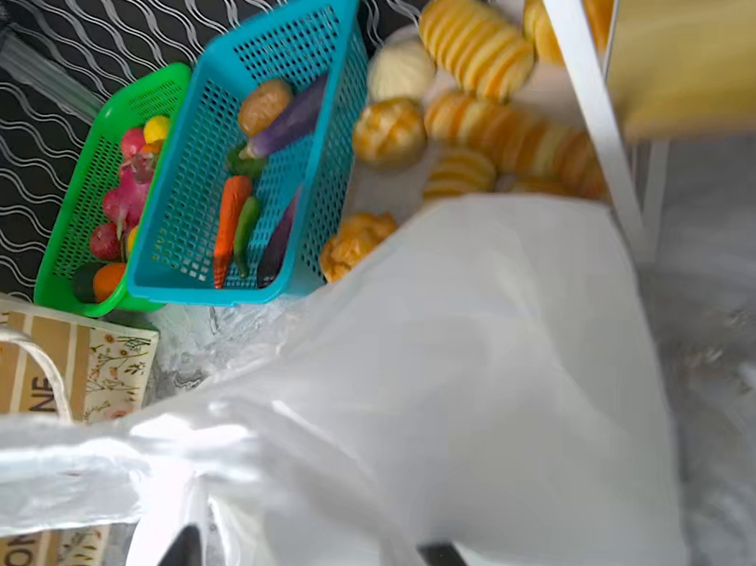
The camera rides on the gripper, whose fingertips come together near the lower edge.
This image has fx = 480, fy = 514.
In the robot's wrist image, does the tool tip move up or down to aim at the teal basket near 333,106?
Up, as the camera sees it.

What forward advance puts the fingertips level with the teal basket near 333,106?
The teal basket near 333,106: 16.8 inches.

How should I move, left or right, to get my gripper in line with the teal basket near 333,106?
Right for the teal basket near 333,106.

